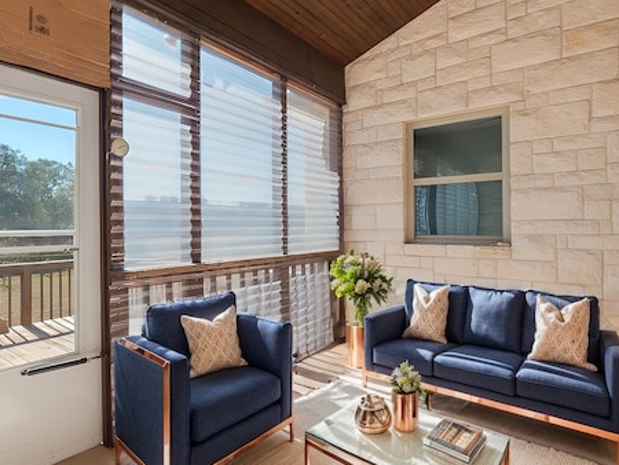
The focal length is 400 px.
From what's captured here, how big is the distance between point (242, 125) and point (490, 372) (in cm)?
267

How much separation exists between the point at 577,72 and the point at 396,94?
1544 mm

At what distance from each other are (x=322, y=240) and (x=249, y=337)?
6.46ft

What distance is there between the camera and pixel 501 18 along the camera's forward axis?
12.1 feet

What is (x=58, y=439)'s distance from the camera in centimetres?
227

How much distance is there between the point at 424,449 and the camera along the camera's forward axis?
1862 mm

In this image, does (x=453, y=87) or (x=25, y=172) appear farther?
(x=453, y=87)

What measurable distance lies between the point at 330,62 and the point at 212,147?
6.55 ft

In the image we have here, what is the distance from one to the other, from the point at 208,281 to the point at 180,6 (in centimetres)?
202

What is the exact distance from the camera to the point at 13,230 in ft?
6.93

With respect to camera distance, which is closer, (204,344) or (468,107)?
(204,344)

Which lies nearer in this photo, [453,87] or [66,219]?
[66,219]

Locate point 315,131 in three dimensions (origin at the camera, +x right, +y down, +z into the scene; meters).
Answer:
(0.05, -1.10, 4.36)

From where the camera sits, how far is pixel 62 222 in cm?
232

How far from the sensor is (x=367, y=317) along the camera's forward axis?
3.36 metres

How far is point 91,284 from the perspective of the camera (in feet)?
7.92

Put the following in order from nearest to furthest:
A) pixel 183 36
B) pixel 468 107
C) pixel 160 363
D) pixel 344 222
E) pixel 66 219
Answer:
1. pixel 160 363
2. pixel 66 219
3. pixel 183 36
4. pixel 468 107
5. pixel 344 222

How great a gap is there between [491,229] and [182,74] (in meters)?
3.06

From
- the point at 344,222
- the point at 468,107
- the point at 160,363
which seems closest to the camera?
the point at 160,363

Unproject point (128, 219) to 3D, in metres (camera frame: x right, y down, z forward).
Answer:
(-1.19, -0.09, 2.55)

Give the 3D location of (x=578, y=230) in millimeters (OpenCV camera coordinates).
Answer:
(2154, -20, 3388)

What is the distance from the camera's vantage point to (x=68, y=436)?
2317 mm

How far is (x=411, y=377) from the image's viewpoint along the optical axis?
2033 millimetres
